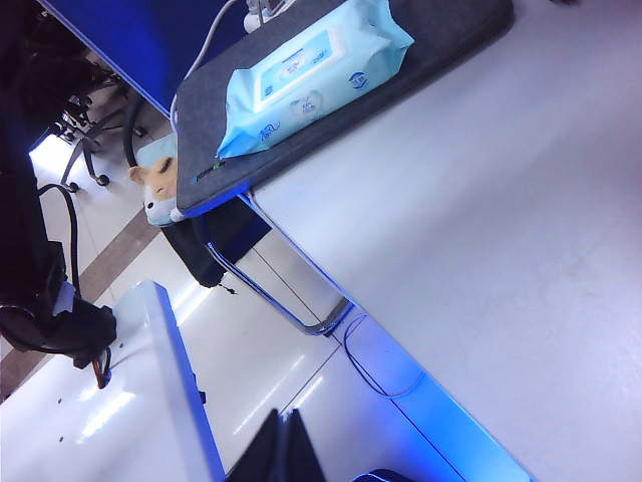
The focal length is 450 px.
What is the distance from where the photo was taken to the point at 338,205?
43.9 centimetres

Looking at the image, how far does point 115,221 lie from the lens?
96.60 inches

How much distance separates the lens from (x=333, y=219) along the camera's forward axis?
1.421 ft

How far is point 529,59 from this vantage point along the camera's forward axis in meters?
0.40

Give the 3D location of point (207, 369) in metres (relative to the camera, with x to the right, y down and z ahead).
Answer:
(-0.396, 0.428, 1.514)

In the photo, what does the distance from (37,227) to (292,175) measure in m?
0.25

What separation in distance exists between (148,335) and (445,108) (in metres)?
0.38

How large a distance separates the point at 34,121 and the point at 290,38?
2487mm

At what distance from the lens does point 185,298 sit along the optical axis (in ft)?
5.84

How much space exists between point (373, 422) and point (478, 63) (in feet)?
3.03

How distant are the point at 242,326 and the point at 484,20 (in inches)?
50.34

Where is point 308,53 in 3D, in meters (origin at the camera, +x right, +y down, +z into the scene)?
(-0.019, -0.195, 0.482)

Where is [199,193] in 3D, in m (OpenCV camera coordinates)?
(-0.147, -0.053, 0.526)

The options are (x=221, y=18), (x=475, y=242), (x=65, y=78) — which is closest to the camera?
(x=475, y=242)

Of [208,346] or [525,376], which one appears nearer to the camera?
[525,376]

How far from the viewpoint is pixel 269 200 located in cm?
50.3

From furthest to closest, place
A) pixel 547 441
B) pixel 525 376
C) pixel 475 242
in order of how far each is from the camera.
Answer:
1. pixel 475 242
2. pixel 525 376
3. pixel 547 441

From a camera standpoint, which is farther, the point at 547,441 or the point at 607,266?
the point at 607,266

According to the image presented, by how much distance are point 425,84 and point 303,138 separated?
137 mm

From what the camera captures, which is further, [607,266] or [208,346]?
[208,346]

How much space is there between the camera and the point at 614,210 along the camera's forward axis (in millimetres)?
296

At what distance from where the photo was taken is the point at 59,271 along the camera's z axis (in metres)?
0.47

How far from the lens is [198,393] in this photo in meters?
0.44
